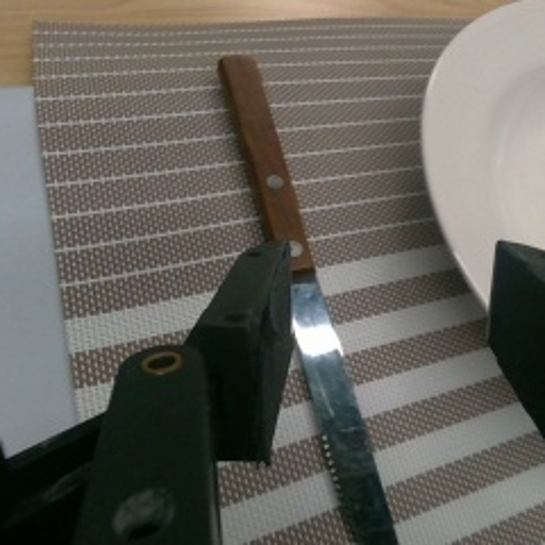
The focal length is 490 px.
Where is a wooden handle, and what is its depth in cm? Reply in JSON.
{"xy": [241, 76], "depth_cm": 20.1}
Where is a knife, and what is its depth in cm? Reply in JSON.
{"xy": [348, 448], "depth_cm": 16.1}
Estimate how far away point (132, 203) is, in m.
0.179
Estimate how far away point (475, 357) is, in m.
0.187
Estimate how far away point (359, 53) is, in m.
0.242
